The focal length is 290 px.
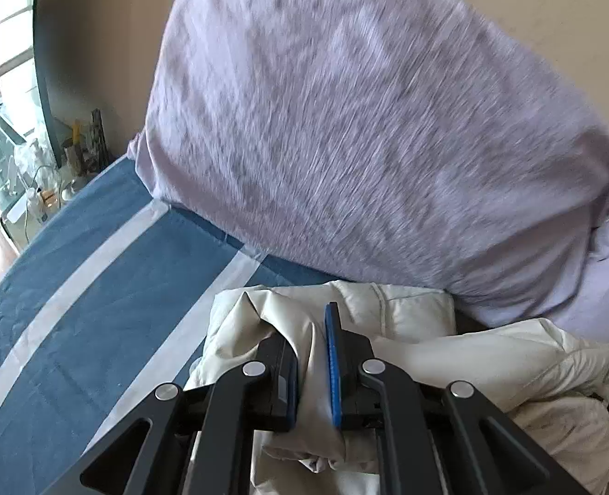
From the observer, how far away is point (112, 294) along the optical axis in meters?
0.246

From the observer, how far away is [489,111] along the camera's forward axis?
19.0 centimetres

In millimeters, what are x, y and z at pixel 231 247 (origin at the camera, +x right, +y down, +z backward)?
(-85, 0, -323)

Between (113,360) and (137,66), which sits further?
(137,66)

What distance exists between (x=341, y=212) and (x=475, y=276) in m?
0.167

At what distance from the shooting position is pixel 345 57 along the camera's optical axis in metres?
0.203

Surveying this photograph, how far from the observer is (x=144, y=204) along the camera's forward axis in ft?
1.061

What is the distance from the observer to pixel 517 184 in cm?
21.3

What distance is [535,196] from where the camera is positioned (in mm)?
214

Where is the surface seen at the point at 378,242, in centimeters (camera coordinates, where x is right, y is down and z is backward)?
(7.2, -0.5, -27.4)

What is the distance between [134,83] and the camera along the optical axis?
47.4cm

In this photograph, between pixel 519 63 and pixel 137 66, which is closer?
pixel 519 63

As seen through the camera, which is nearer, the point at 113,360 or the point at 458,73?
the point at 458,73

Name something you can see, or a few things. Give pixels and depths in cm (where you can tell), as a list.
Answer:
- cream padded garment [409,347]
- large lilac pillow [363,125]: 22.5 cm

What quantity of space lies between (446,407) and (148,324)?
10.46 inches

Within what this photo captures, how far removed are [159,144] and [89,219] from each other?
13.5cm

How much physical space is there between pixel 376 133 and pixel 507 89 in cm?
13.5

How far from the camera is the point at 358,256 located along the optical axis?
11.73 inches
